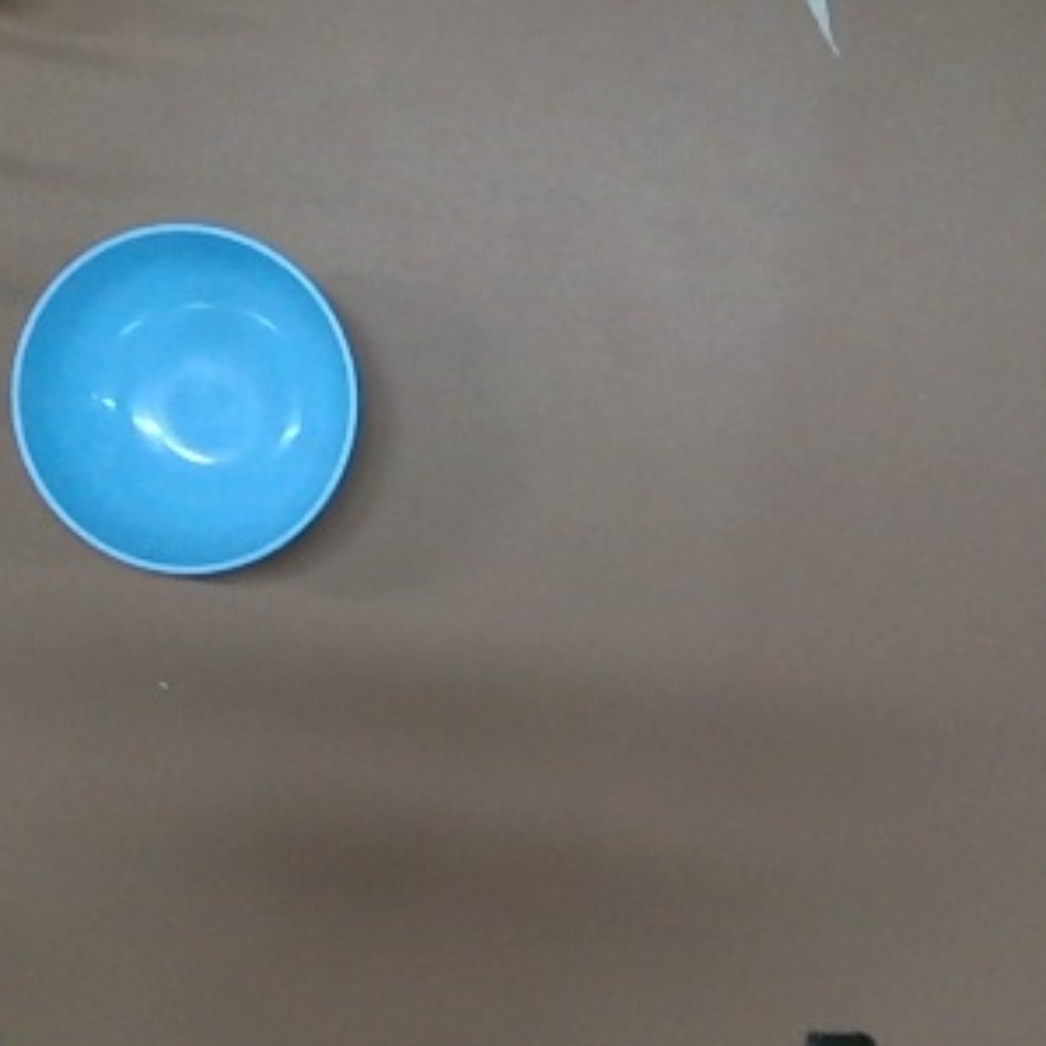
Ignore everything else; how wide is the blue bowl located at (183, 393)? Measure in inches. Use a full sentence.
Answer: The breadth of the blue bowl located at (183, 393) is about 5.3 inches.
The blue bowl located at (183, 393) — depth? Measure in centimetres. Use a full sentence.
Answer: The distance between the lens and the blue bowl located at (183, 393) is 56.0 centimetres.
